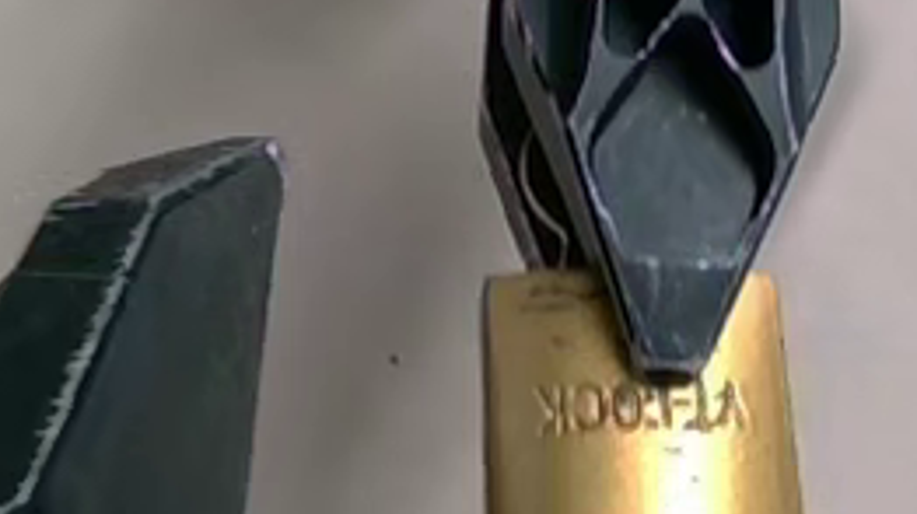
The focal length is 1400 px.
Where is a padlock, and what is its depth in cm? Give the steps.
Position in the image: (645, 424)
Opposite edges: (483, 430), (794, 420)
Size in pixels = √((794 − 483)² + (430 − 420)²) = 311 px
Actual size ≈ 2.7 cm
Distance from the camera = focal length × actual size ÷ size in pixels = 1400 × 2.7 ÷ 311 = 12.2 cm
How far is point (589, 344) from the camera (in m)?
0.116
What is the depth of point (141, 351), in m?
0.071
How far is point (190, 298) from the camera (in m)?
0.080
